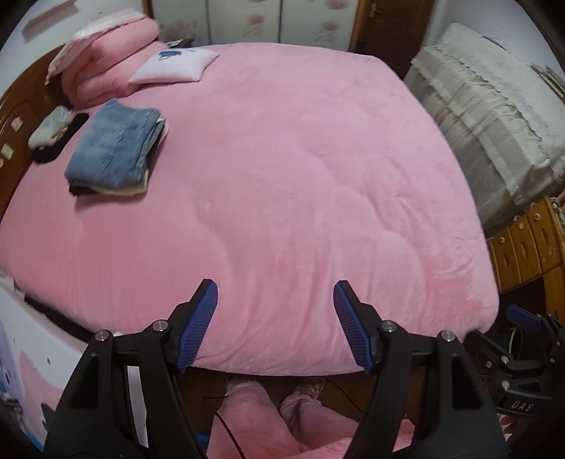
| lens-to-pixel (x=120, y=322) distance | 364 millimetres |
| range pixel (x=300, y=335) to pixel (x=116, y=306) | 429 millimetres |
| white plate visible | nope |
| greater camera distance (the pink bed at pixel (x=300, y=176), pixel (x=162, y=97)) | pixel (x=162, y=97) |
